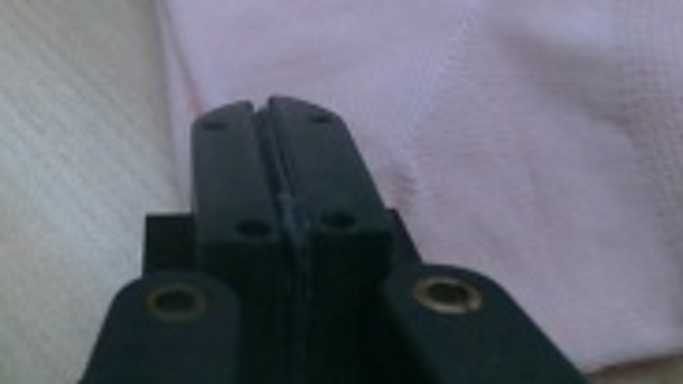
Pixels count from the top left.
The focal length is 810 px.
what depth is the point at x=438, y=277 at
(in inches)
Around 3.0 in.
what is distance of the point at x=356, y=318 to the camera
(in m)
0.077 m.
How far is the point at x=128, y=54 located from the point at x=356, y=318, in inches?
Best guess: 2.7 in.
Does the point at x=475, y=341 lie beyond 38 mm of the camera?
yes
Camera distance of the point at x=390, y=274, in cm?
7.6 cm.
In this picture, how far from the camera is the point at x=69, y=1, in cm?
The depth is 13.0 cm.
